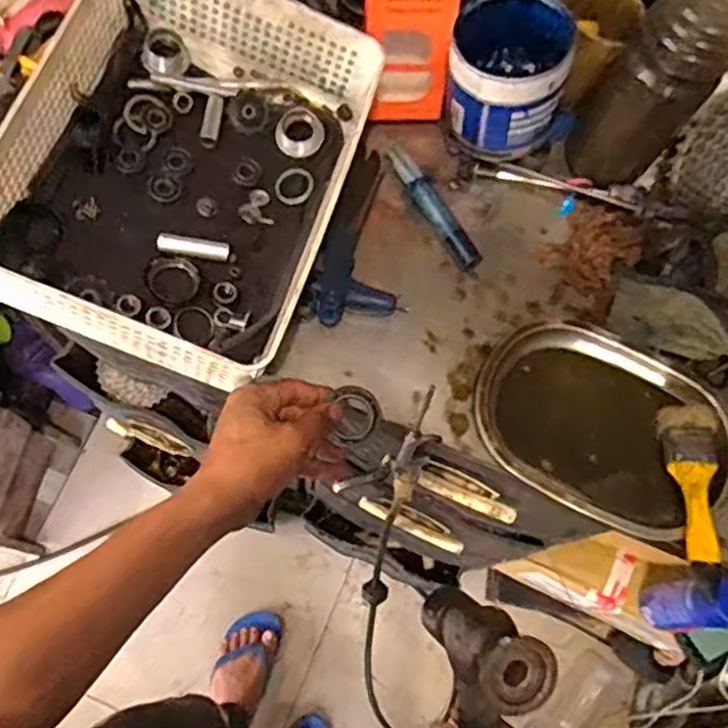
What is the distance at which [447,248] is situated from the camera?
66.7cm

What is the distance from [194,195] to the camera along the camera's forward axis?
63.0 cm

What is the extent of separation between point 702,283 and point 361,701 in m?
1.025

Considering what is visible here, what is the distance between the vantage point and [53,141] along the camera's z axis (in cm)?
59.9

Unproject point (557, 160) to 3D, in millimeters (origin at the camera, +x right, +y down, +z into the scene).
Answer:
(181, -189, 706)

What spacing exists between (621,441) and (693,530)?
0.092 metres

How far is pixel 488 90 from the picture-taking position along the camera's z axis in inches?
24.47

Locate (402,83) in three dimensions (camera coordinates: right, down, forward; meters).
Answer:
(0.034, -0.258, 0.695)

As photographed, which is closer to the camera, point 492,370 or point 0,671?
point 0,671

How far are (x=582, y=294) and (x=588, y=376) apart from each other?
0.260 feet

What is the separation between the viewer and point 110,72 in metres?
0.657

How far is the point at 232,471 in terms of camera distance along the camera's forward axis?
0.468 meters

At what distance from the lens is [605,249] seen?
67.9 centimetres

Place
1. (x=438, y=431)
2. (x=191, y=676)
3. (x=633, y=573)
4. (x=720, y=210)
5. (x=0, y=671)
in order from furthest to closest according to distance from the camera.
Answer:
(x=191, y=676)
(x=633, y=573)
(x=720, y=210)
(x=438, y=431)
(x=0, y=671)

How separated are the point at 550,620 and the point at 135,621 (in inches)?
43.40

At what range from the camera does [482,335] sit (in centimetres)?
65.2

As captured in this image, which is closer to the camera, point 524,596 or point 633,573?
point 633,573

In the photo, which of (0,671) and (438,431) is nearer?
(0,671)

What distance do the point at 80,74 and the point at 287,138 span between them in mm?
183

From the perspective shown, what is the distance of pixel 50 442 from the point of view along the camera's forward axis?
54.12 inches

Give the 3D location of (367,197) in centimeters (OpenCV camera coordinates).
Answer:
(0.2, -15.4, 68.8)

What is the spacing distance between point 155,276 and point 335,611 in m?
0.955

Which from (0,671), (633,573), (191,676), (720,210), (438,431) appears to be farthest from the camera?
(191,676)
